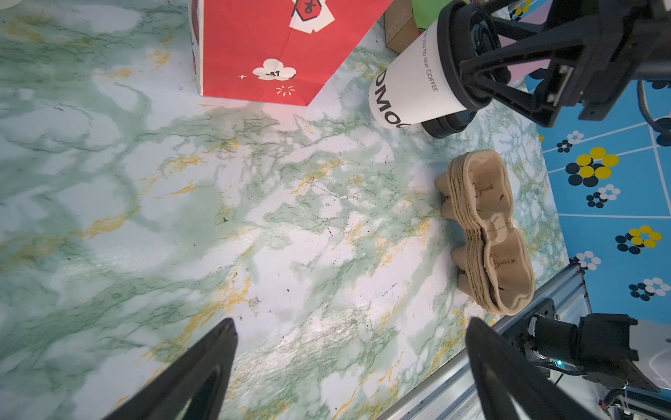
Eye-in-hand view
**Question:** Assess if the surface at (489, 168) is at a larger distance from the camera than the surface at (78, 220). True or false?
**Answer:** True

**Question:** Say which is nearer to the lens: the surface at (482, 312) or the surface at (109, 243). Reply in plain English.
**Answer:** The surface at (109, 243) is nearer the lens.

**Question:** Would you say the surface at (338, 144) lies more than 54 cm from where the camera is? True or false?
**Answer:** False

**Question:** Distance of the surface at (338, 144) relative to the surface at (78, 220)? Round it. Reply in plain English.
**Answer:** My estimate is 24 cm.

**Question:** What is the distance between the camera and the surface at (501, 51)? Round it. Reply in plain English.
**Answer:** Depth: 17 cm.

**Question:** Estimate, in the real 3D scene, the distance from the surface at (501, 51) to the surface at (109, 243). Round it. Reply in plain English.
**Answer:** 32 cm or so.

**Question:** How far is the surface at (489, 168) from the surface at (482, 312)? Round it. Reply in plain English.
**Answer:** 22 cm or so.

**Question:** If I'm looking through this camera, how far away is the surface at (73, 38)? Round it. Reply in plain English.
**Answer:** The camera is 18 cm from the surface at (73, 38).

